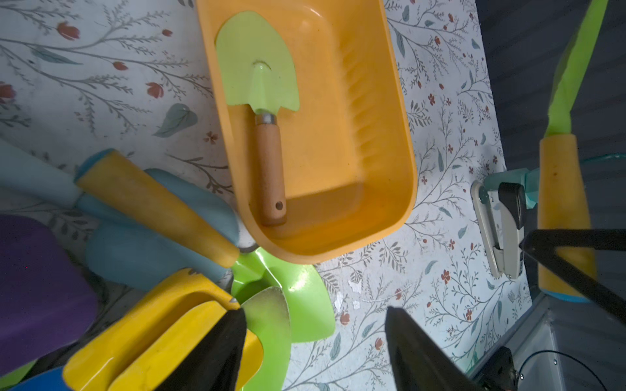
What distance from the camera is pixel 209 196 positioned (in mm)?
165

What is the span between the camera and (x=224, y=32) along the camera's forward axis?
0.19m

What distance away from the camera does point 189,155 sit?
0.17m

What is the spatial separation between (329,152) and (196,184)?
0.13 m

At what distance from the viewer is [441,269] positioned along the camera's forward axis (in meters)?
0.31

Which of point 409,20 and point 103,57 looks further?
point 409,20

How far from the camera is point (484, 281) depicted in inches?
14.09

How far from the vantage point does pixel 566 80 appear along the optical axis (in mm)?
147

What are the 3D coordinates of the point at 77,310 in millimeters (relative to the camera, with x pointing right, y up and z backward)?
(-128, -59, -120)

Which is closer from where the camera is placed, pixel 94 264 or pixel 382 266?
pixel 94 264

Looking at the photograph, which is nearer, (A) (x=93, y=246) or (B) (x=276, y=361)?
(A) (x=93, y=246)

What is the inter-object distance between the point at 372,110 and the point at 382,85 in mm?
24

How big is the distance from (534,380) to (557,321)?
0.443ft

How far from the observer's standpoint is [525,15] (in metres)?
0.43

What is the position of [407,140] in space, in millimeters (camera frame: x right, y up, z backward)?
(88, 47, -203)

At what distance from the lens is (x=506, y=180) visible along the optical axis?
1.140ft

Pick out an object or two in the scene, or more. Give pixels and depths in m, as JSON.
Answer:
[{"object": "small shovel", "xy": [267, 135], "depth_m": 0.179}]

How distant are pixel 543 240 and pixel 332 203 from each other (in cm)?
15.9
